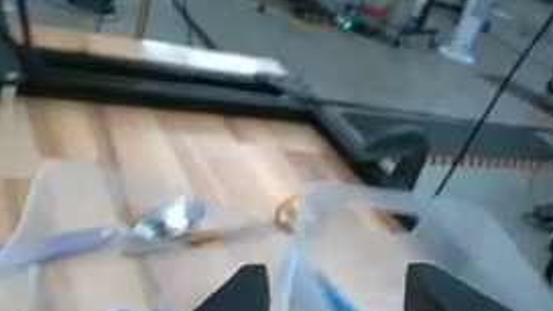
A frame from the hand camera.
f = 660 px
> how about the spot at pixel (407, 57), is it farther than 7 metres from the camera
no
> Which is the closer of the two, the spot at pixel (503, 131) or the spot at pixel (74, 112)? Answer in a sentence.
I'd say the spot at pixel (74, 112).
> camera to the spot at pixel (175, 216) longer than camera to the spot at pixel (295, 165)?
no
